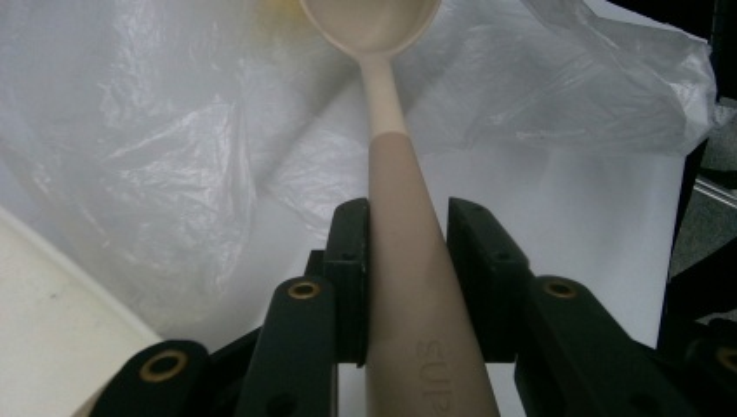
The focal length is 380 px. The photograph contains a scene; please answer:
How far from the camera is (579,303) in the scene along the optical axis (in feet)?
0.209

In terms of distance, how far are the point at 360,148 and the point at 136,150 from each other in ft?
0.443

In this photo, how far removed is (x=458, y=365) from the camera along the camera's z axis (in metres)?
0.061

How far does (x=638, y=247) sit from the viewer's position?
0.228m

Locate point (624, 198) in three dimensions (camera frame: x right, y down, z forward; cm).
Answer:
(16.7, -0.6, 24.4)

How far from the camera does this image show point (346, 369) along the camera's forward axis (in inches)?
7.19

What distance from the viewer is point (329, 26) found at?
0.217 m

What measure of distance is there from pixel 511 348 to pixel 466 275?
1.8cm

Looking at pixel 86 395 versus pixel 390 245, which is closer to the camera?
pixel 390 245

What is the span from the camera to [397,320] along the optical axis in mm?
71

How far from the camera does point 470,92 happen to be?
273 millimetres

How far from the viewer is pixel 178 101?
24.4 centimetres

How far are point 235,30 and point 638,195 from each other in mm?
304

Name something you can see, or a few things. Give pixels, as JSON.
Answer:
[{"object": "beige plastic spoon", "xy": [395, 200]}]

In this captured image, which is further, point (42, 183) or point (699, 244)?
point (699, 244)

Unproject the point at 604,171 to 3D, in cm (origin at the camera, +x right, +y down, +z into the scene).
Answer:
(15.8, -2.5, 25.2)

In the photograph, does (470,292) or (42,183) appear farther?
(42,183)

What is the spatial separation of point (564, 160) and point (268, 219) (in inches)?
7.73
